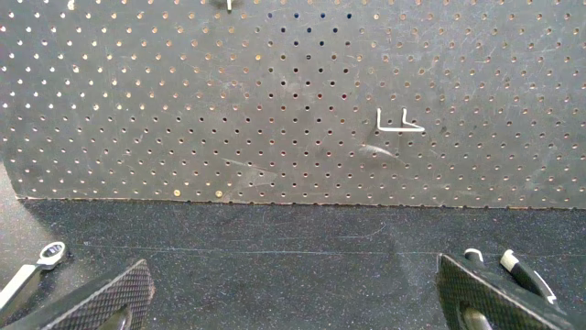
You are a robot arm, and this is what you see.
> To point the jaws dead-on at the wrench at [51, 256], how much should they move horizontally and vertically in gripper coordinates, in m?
You'd move 0.244 m left and 0.137 m down.
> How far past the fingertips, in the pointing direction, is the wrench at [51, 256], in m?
Still 0.136 m.
